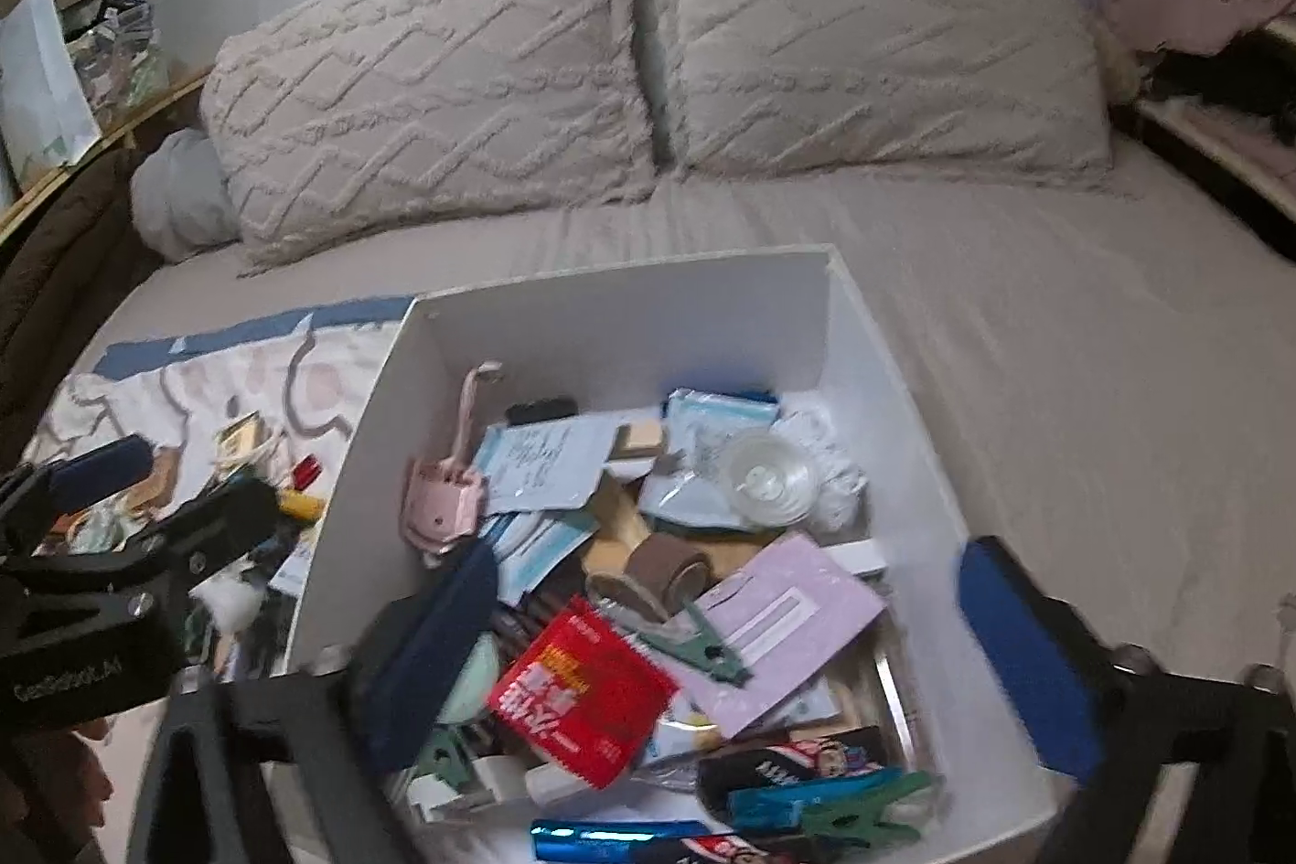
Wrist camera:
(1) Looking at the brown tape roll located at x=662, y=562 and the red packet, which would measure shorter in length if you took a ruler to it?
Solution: the brown tape roll
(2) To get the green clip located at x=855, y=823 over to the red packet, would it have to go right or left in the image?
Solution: left
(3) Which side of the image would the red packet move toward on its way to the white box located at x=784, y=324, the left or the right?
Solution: right
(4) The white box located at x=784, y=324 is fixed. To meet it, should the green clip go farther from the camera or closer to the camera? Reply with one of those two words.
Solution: farther
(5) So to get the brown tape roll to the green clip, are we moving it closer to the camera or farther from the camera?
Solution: closer
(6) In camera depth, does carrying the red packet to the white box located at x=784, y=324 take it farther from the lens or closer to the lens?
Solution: farther
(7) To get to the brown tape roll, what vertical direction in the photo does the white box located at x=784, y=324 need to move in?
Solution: down
